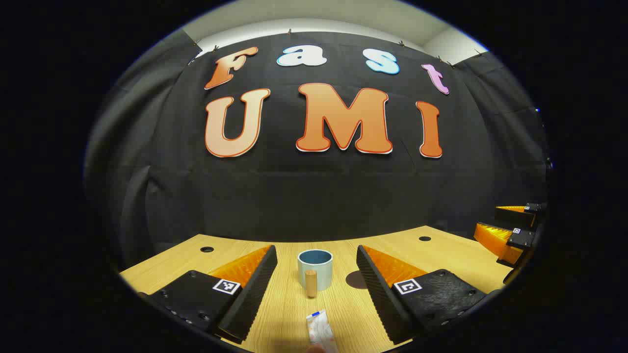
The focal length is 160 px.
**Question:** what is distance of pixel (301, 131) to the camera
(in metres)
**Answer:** Close to 0.569 m.

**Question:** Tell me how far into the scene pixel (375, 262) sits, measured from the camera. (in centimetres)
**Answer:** Around 9.8 cm.

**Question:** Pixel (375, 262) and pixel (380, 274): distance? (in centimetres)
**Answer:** Just about 1.8 cm.

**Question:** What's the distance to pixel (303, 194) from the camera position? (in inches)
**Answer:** Pixel (303, 194) sits about 23.3 in away.

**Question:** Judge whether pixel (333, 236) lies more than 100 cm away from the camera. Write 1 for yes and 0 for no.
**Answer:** 0

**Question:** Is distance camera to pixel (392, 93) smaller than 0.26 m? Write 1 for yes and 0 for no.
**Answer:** 0

